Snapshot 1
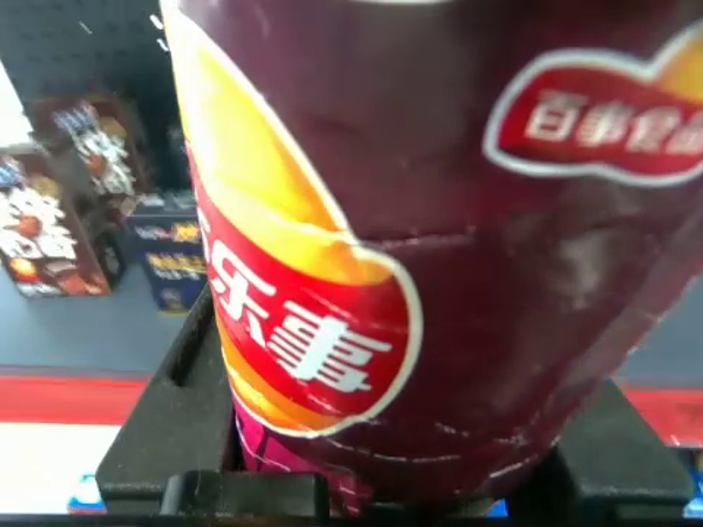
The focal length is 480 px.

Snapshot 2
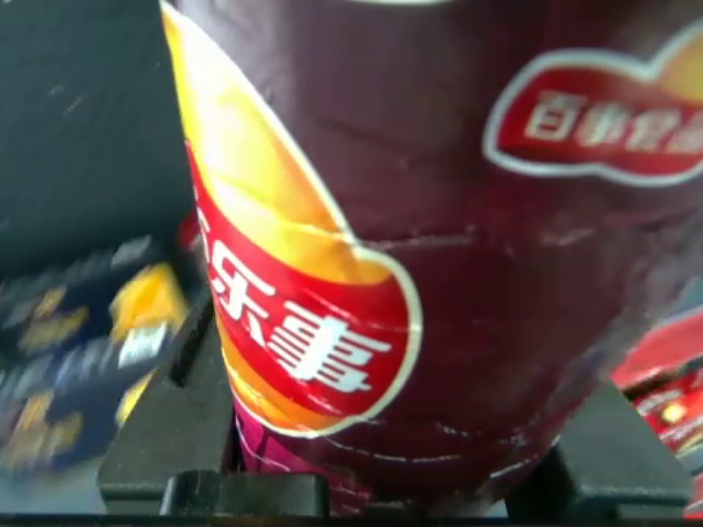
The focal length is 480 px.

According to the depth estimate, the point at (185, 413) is 8 centimetres from the camera.
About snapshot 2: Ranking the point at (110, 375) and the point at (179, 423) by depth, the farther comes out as the point at (110, 375).
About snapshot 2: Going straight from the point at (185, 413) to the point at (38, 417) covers 35 centimetres.
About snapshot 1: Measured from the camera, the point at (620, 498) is 7 centimetres away.
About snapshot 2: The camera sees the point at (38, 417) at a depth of 34 centimetres.
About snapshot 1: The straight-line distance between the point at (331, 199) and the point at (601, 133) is 2 centimetres.
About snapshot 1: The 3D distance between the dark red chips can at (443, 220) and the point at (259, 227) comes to 2 centimetres.
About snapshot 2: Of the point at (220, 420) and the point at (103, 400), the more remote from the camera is the point at (103, 400).
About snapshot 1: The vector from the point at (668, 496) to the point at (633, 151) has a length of 6 centimetres.
